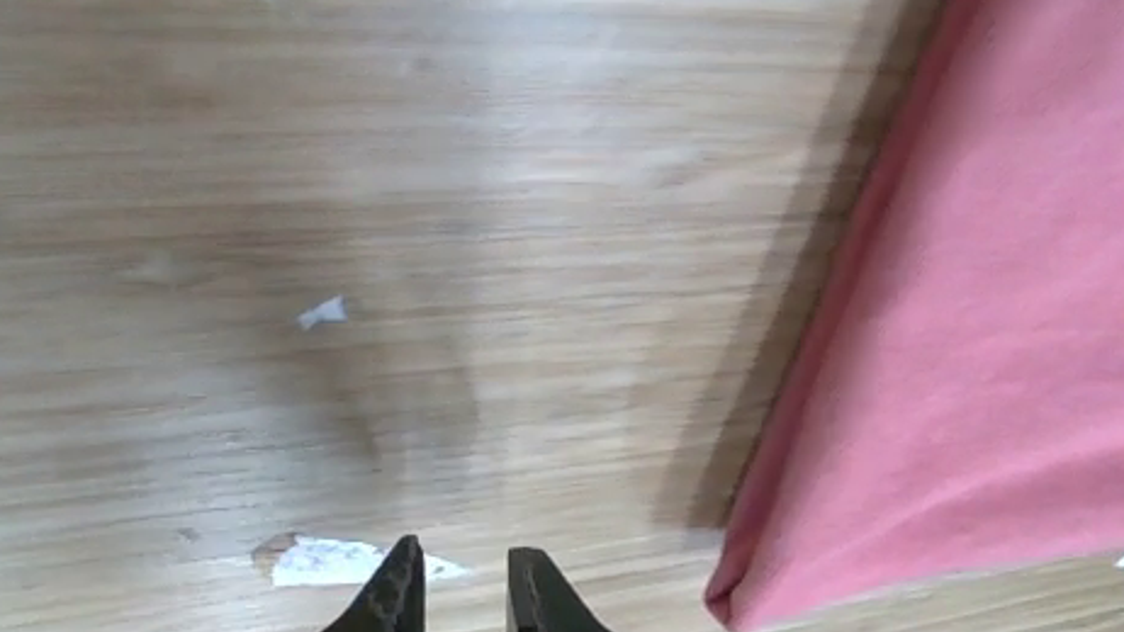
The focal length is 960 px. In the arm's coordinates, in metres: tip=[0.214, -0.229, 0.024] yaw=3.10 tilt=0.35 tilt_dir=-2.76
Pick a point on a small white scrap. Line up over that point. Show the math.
Small white scrap: pixel (319, 560)
Where the gripper would land: (444, 503)
Error right in the image ≈ -0.022 m
Error up in the image ≈ -0.007 m
Image right, in the arm's axes = (cos(yaw), sin(yaw)) = (cos(3.10), sin(3.10)) = (-0.999, 0.042)
Image up, in the arm's axes = (-sin(yaw), cos(yaw)) = (-0.042, -0.999)
Move = error right × image right + error up × image up = -0.022 × (-0.999, 0.042) + (-0.007) × (-0.042, -0.999) = (0.022, 0.006) m
New position = tip + move = (0.214, -0.229) + (0.022, 0.006) = (0.236, -0.223) m
Length of the move = √(0.022² + 0.006²) = 0.023 m
Lined up before the move (within 0.02 m)? 0.023 ≥ 0.02, so no
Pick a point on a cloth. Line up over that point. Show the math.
Cloth: pixel (1027, 380)
Where the gripper would land: (444, 503)
Error right in the image ≈ 0.108 m
Error up in the image ≈ 0.007 m
Image right, in the arm's axes = (cos(yaw), sin(yaw)) = (cos(3.10), sin(3.10)) = (-0.999, 0.042)
Image up, in the arm's axes = (-sin(yaw), cos(yaw)) = (-0.042, -0.999)
Move = error right × image right + error up × image up = 0.108 × (-0.999, 0.042) + 0.007 × (-0.042, -0.999) = (-0.108, -0.002) m
New position = tip + move = (0.214, -0.229) + (-0.108, -0.002) = (0.106, -0.231) m
Length of the move = √((-0.108)² + (-0.002)²) = 0.108 m
Lined up before the move (within 0.02 m)? 0.108 ≥ 0.02, so no
